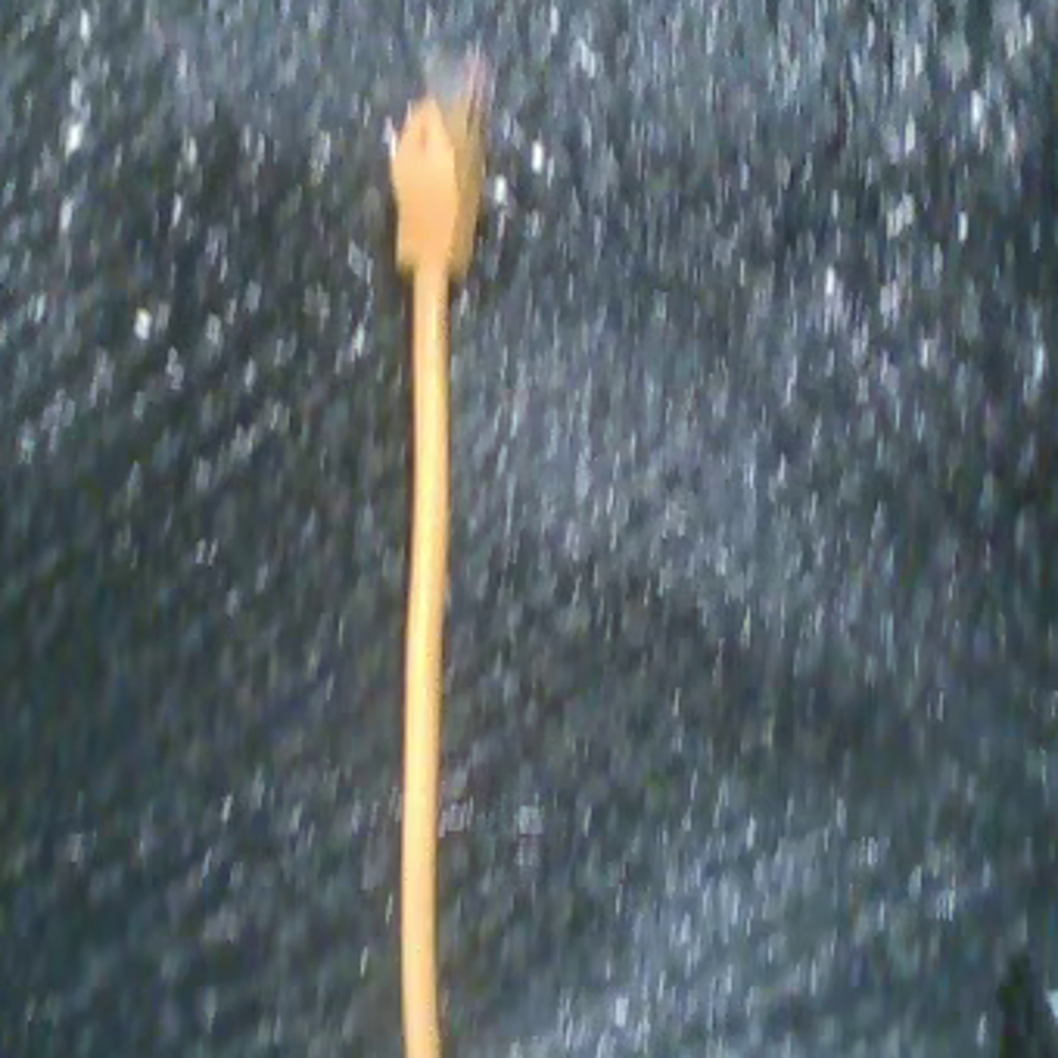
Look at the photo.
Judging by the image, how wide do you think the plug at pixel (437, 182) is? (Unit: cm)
1.6 centimetres
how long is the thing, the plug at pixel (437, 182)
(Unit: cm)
3.6 centimetres
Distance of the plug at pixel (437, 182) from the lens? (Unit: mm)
340 millimetres
